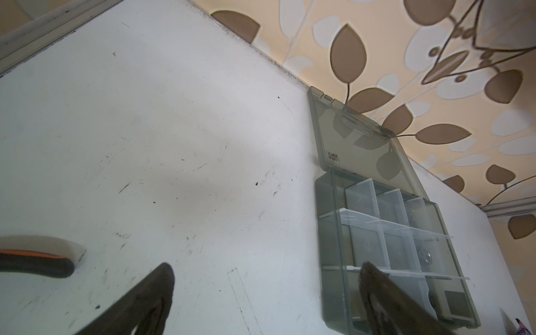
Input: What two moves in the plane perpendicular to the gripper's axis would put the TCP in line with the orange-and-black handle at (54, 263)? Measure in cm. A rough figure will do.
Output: Left: 16 centimetres and down: 4 centimetres.
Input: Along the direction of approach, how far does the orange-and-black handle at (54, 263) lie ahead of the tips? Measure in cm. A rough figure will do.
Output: ~4 centimetres.
